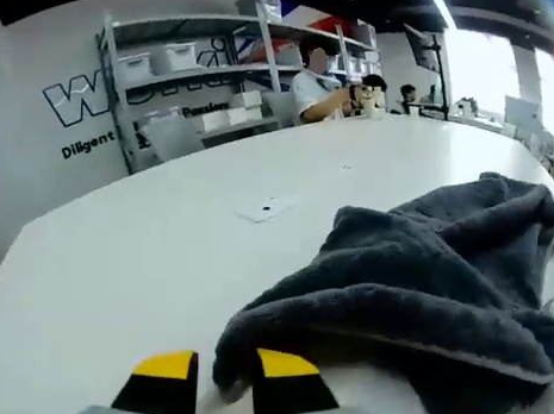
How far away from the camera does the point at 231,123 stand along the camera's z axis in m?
2.188

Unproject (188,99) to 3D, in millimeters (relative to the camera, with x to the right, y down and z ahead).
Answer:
(-884, -1174, 2385)

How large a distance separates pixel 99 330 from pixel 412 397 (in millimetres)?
249

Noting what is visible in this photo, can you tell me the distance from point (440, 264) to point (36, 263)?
54.6 centimetres

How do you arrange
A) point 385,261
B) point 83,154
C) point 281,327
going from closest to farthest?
point 281,327, point 385,261, point 83,154

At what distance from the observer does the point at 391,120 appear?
48.49 inches

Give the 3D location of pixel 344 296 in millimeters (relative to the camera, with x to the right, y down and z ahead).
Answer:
(36, 44, 119)

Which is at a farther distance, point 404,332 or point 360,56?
point 360,56

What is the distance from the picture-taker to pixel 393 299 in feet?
0.369

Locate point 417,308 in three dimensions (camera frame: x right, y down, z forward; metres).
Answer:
(0.075, 0.048, 0.107)

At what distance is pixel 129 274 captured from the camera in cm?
23.8

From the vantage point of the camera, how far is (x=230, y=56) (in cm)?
258.4

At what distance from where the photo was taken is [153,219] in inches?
14.45

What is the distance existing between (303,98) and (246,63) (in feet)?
5.779

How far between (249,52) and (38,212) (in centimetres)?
294.6

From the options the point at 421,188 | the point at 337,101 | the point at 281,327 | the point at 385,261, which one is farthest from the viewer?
the point at 337,101

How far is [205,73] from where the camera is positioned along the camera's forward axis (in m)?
1.787

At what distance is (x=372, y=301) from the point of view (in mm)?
115

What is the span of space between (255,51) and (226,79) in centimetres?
57.0

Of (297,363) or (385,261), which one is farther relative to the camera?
(385,261)

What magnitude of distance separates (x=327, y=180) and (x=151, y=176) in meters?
0.487

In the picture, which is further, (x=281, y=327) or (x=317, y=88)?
(x=317, y=88)

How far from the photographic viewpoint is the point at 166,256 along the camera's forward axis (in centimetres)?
26.6
